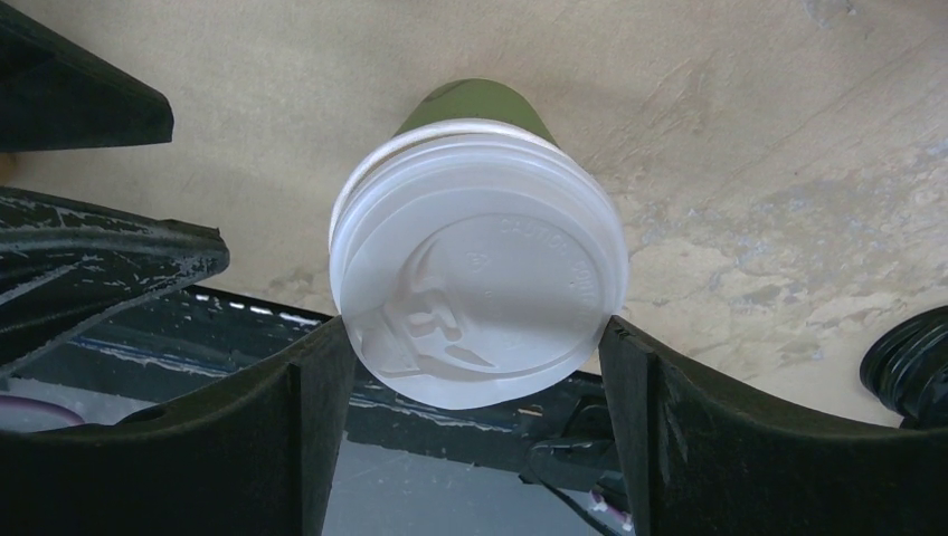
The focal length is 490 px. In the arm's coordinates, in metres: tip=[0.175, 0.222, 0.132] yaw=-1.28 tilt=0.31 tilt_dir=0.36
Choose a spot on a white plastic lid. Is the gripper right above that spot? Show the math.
White plastic lid: pixel (479, 257)
Where the gripper would land: (477, 325)
Gap right in the picture ≈ 0.000 m
Gap up in the picture ≈ 0.029 m
Picture right, in the arm's axes = (cos(yaw), sin(yaw)) = (cos(-1.28), sin(-1.28)) = (0.287, -0.958)
Picture up, in the arm's axes = (-sin(yaw), cos(yaw)) = (0.958, 0.287)
Move = gap right × picture right + gap up × picture up = 0.000 × (0.287, -0.958) + 0.029 × (0.958, 0.287) = (0.028, 0.008) m
Target = tip + move = (0.175, 0.222) + (0.028, 0.008) = (0.203, 0.230) m
Length of the move = √(0.028² + 0.008²) = 0.029 m
Lined up (within 0.02 m)? 0.029 ≥ 0.02, so no
